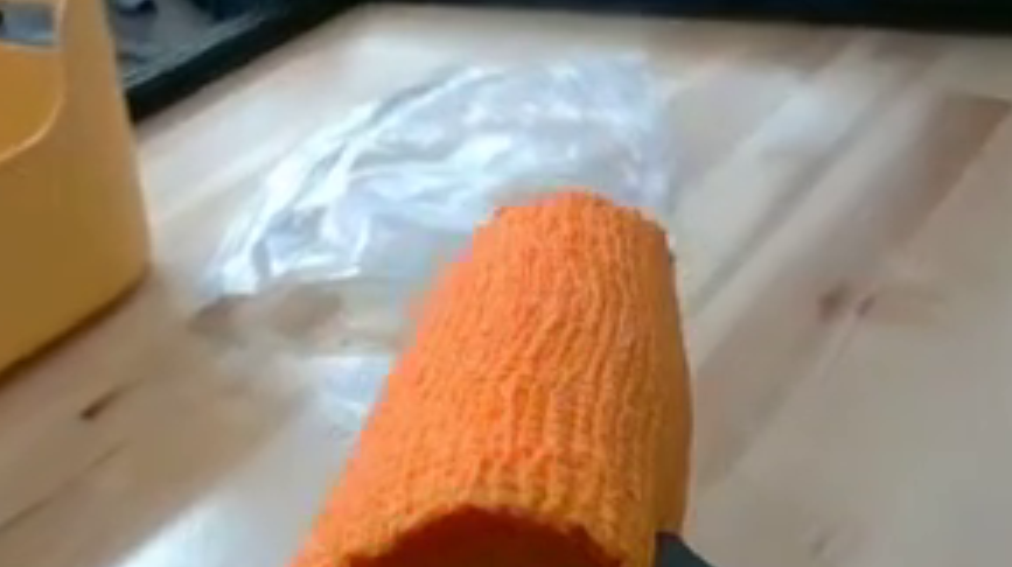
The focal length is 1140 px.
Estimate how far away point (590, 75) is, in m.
0.54
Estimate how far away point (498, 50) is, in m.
0.60
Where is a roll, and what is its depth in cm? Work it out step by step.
Location: (527, 404)
Opposite edges: (324, 513), (654, 555)
Apparent size = sqrt((654 - 324)^2 + (555 - 513)^2) = 333 px
Real size: about 2.8 cm
Depth = focal length * real size / apparent size = 1140 * 2.8 / 333 = 9.6 cm
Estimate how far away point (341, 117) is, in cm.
54.9
